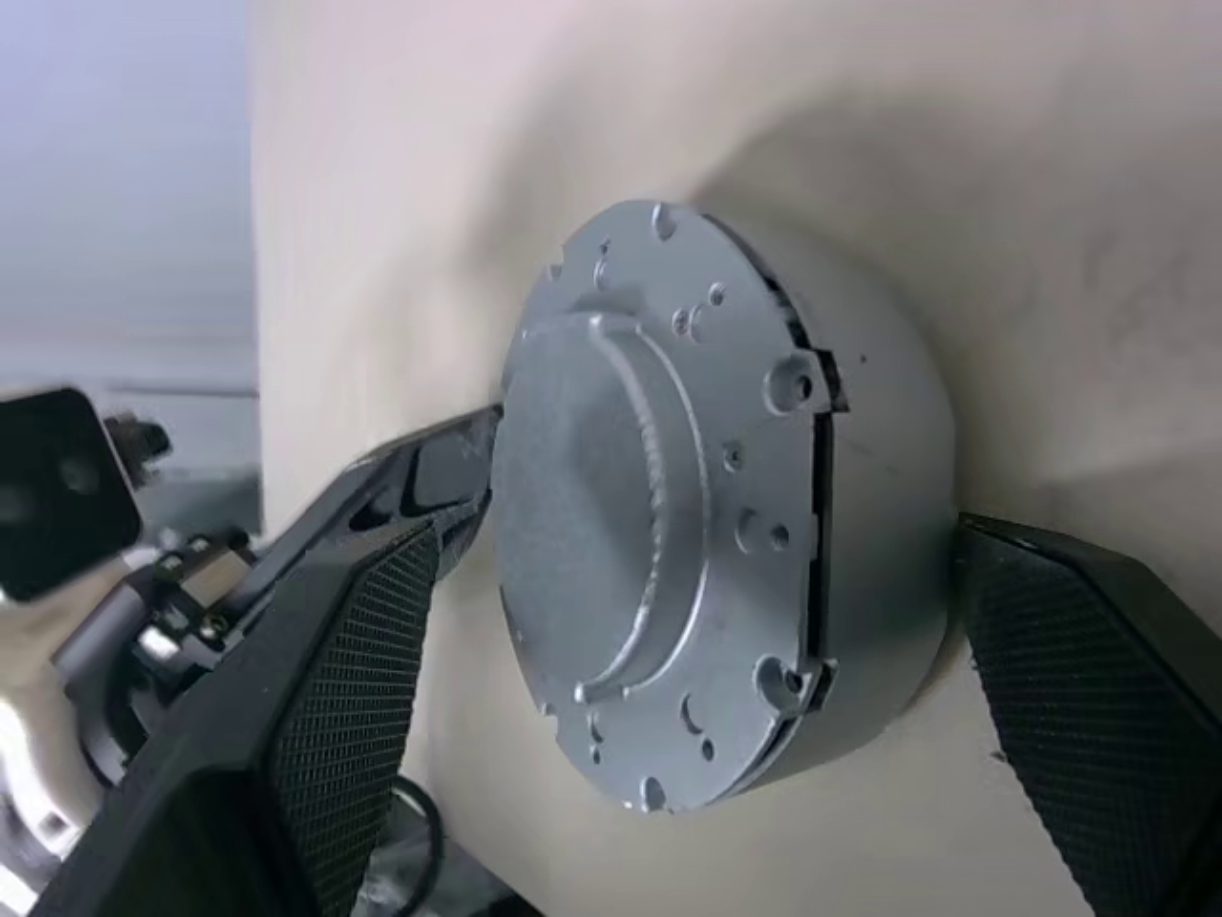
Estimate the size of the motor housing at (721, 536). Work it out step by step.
Physical size: about 7.3 cm
Edge pixels: (709, 804), (737, 218)
Apparent size = sqrt((737 - 709)^2 + (804 - 218)^2) = 587 px
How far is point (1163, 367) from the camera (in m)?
0.085
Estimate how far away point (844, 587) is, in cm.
8.3
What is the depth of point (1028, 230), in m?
0.096
